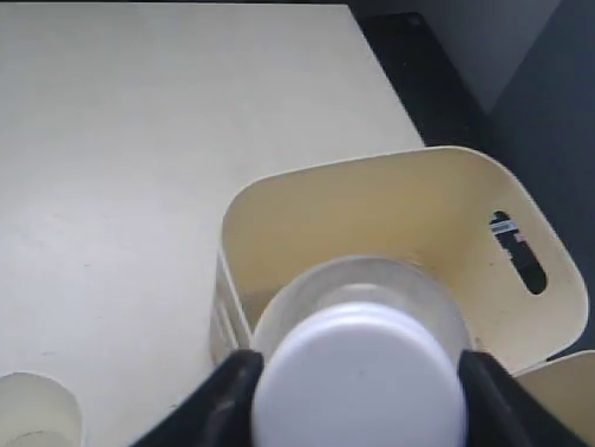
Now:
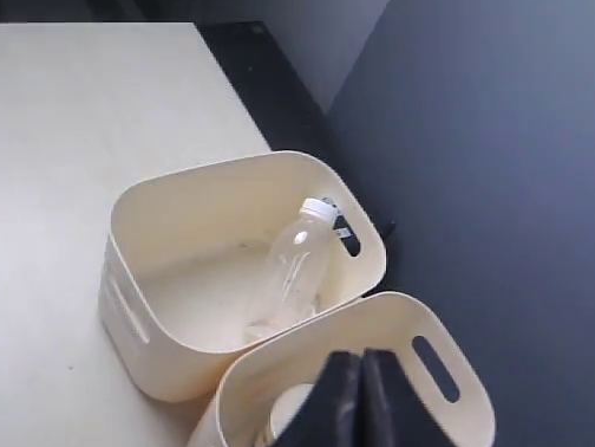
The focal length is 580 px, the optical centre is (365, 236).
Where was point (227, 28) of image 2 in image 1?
[383, 21]
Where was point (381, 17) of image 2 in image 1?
out of view
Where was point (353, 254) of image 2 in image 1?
[535, 291]
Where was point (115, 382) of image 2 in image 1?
hidden
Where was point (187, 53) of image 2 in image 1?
[337, 37]
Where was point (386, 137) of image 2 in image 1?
[563, 142]
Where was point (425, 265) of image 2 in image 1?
out of view
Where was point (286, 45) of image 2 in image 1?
[447, 38]
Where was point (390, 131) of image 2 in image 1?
[569, 135]
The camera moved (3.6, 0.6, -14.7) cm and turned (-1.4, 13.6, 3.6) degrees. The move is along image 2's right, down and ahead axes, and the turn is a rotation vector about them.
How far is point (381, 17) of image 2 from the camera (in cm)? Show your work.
In image 1: out of view, so can't triangulate
Depth by eye: about 102.2 cm
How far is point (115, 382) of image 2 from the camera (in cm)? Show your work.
In image 1: hidden, so can't triangulate
Depth by eye: about 53.7 cm
